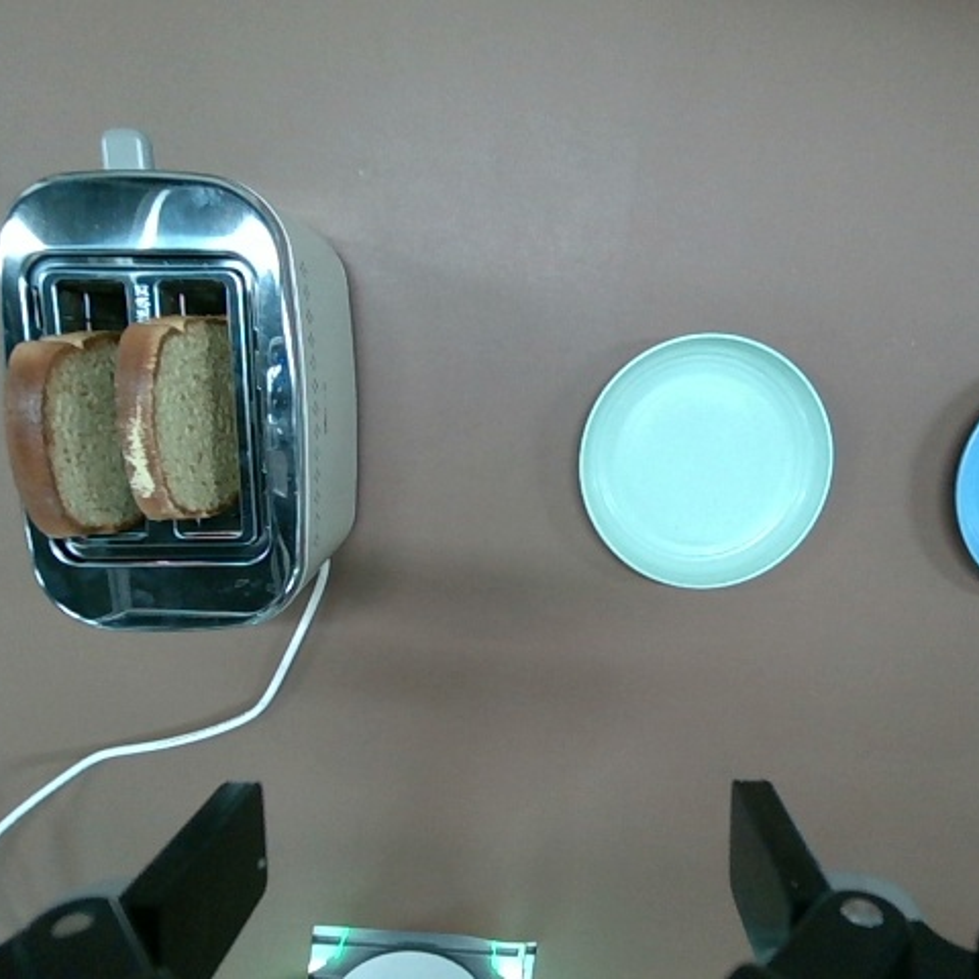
- From the wrist camera, does the toaster show up left or right of the gripper?
- Left
- alignment move for the bread slice seen at <174, 396>?
- Left 17.9 centimetres, up 9.3 centimetres
- What is the forward (approach-axis) distance from the jaw tips to the toaster?
- About 25.5 centimetres
- camera image wise should i go up or down to be aiming at the toaster
- Up
